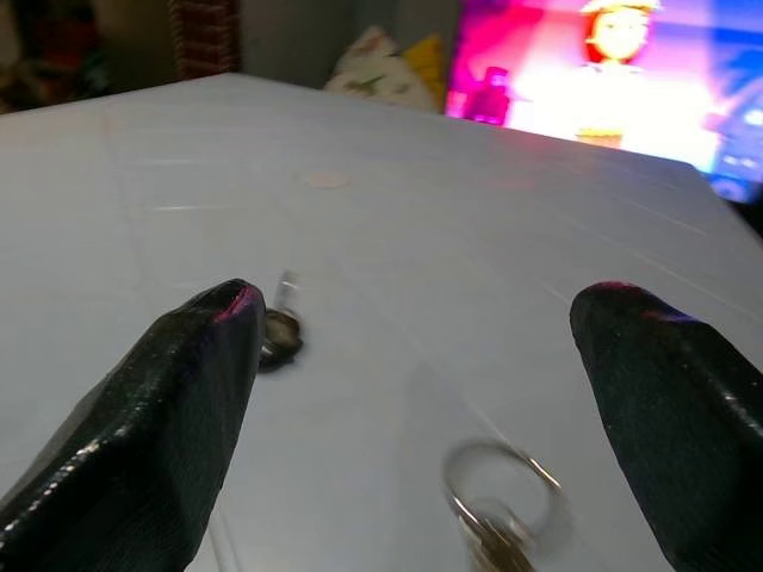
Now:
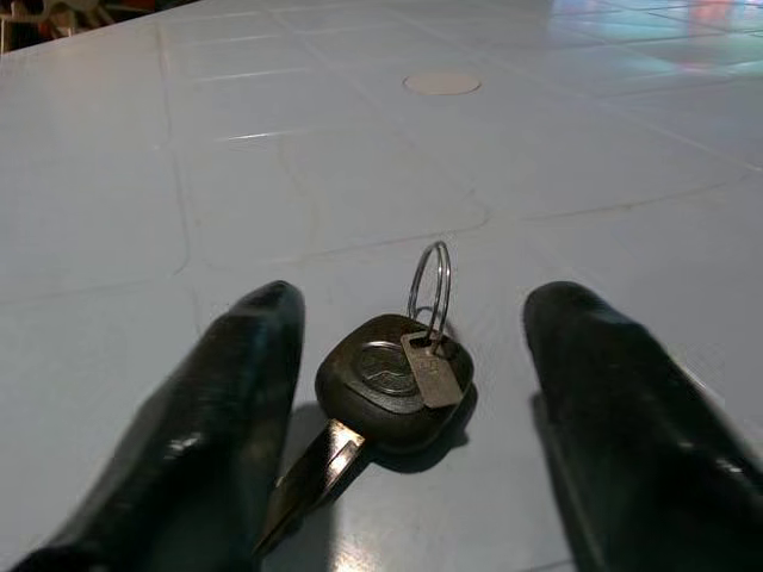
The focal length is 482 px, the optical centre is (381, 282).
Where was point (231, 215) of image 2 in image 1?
[179, 257]
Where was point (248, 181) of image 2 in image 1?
[188, 237]
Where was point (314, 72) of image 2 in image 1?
[233, 162]
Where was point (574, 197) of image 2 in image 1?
[391, 255]
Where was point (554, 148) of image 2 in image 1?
[388, 227]
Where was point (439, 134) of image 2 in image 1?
[318, 213]
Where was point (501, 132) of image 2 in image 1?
[357, 215]
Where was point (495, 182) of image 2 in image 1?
[347, 245]
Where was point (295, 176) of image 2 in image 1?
[220, 236]
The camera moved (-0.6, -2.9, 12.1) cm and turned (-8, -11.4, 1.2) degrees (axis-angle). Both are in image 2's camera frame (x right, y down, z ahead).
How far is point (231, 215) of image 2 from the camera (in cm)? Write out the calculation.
Match in image 1: (179, 257)
Lens distortion: small
Corrected for the turn = (179, 257) rotated by (8, 11.4, -1.2) degrees = (281, 195)
Parallax in x = 281 - 231 = 50 px
Pixels from centre = 281 - 381 = -100 px
Depth = (focal length * move right - pixels from centre * move ahead) / parallax = (482 * (-0.6) - (-100) * 12.1) / 50 = (-289.2 - (-1210)) / 50 = 920.8 / 50 = 18.4 cm
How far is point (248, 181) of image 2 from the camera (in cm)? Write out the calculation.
Match in image 1: (188, 237)
Lens distortion: small
Corrected for the turn = (188, 237) rotated by (8, 11.4, -1.2) degrees = (288, 175)
Parallax in x = 288 - 248 = 40 px
Pixels from centre = 288 - 381 = -93 px
Depth = (focal length * move right - pixels from centre * move ahead) / parallax = (482 * (-0.6) - (-93) * 12.1) / 40 = (-289.2 - (-1125.3)) / 40 = 836.1 / 40 = 20.9 cm
